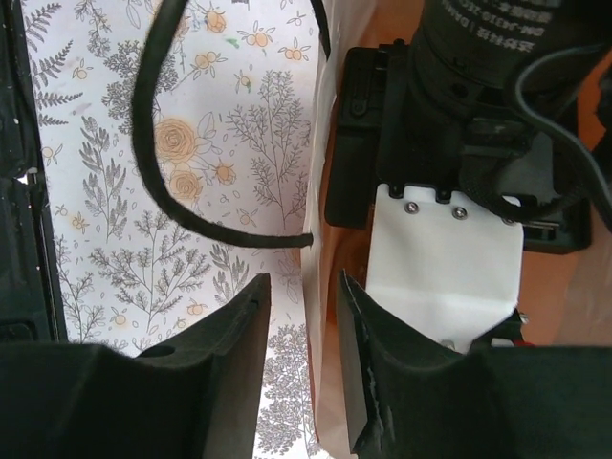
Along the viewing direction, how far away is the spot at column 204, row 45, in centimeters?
34 centimeters
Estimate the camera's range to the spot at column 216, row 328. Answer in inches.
4 inches
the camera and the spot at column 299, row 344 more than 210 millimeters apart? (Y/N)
Y
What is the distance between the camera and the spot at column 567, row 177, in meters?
0.16 meters
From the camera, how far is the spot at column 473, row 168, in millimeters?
139 millimeters
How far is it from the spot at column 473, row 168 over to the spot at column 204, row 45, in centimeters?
30 centimeters
